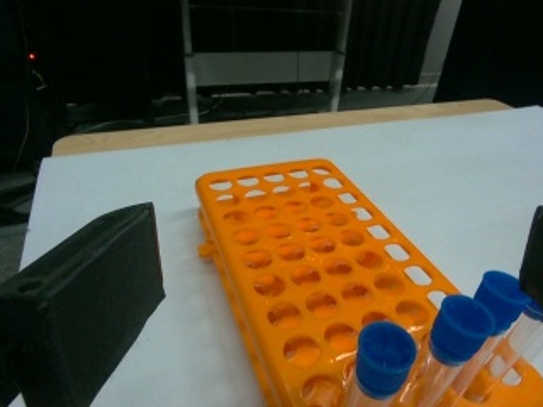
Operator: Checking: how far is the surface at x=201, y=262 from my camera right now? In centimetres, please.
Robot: From where the picture was taken, the surface at x=201, y=262 is about 29.5 cm away.
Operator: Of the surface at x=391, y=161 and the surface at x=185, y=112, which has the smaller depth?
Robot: Comparing the surface at x=391, y=161 and the surface at x=185, y=112, the smaller distance from the camera belongs to the surface at x=391, y=161.
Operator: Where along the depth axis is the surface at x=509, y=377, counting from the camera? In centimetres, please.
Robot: Looking through the camera, the surface at x=509, y=377 is about 16.7 cm away.
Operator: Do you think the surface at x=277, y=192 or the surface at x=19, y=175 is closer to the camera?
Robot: Looking at the surface at x=277, y=192 and the surface at x=19, y=175, the camera sits closer to the surface at x=277, y=192.
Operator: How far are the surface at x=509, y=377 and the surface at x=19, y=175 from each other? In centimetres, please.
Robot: Straight-line distance, the surface at x=509, y=377 to the surface at x=19, y=175: 161.1 cm.
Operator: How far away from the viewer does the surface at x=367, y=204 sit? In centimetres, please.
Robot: The distance from the camera to the surface at x=367, y=204 is 28.4 cm.
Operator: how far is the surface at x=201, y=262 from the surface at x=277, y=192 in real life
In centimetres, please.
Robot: In the real scene, the surface at x=277, y=192 and the surface at x=201, y=262 are separated by 8.1 cm, point to point.
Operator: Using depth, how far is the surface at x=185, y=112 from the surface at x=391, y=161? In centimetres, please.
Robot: The Euclidean distance from the surface at x=185, y=112 to the surface at x=391, y=161 measures 186.5 cm.
